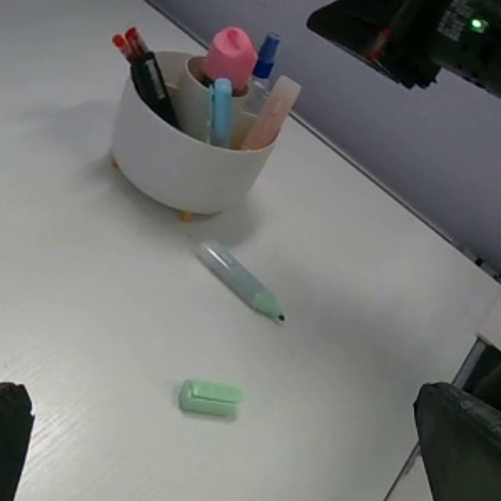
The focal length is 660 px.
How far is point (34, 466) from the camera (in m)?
0.419
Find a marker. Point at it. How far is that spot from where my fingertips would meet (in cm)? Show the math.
Where the fingertips would meet: at (221, 394), depth ~ 14.9 cm
Marker: at (214, 254), depth ~ 60.8 cm
Ahead = object depth - fingertip depth = 60.8 - 14.9 = 45.9 cm
Right of the fingertips ~ -2.4 cm
Down from the fingertips ~ -8.0 cm
Straight-line distance = sqrt(ahead**2 + right**2 + down**2) = sqrt(45.9**2 + (-2.4)**2 + (-8.0)**2) = 46.7 cm
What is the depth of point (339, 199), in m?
0.772
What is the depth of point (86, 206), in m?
0.588
